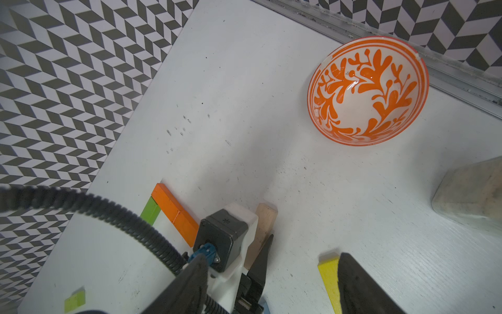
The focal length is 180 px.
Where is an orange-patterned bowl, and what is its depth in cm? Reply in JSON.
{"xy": [325, 82], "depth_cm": 23.8}
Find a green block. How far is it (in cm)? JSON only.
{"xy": [150, 213], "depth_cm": 35.1}
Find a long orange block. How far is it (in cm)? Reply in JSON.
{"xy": [175, 211], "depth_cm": 32.3}
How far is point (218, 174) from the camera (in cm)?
31.1
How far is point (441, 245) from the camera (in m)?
0.182
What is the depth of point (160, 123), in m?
0.403
